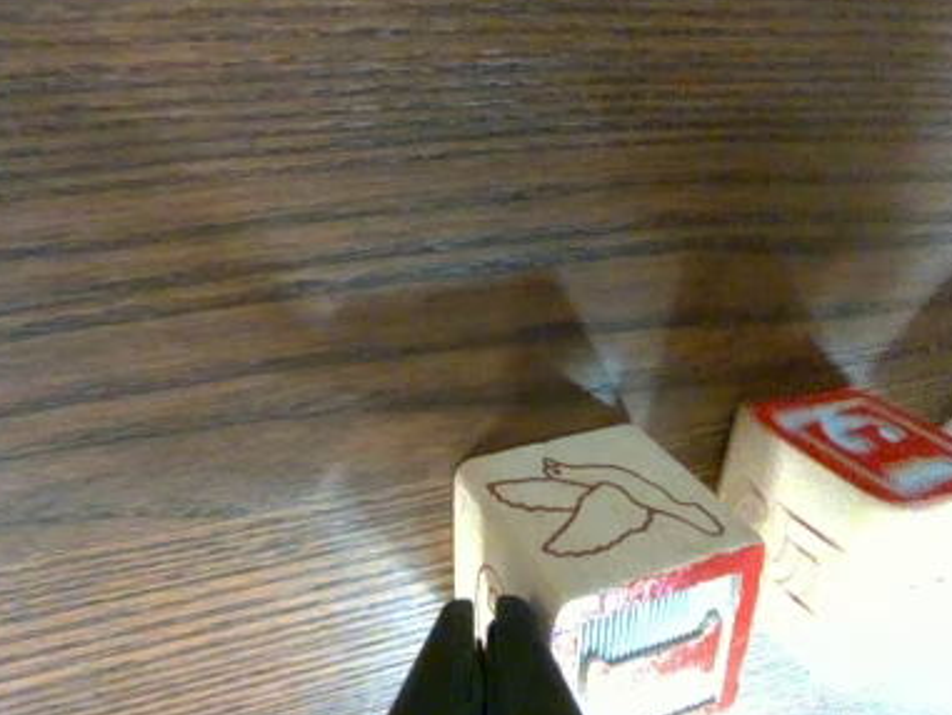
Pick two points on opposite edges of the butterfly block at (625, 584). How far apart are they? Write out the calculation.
Actual size ≈ 4.5 cm
Edges: (499, 453), (733, 696)
Size in pixels = √((733 − 499)² + (696 − 453)²) = 337 px
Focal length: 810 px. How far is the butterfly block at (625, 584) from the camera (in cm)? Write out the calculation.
Distance = focal length × actual size / size in pixels = 810 × 4.5 / 337 = 10.8 cm
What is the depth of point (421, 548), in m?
0.12
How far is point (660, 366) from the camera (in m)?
0.12
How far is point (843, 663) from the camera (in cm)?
12.1
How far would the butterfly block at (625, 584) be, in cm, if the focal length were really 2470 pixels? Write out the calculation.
Distance = focal length × actual size / size in pixels = 2470 × 4.5 / 337 = 33.0 cm
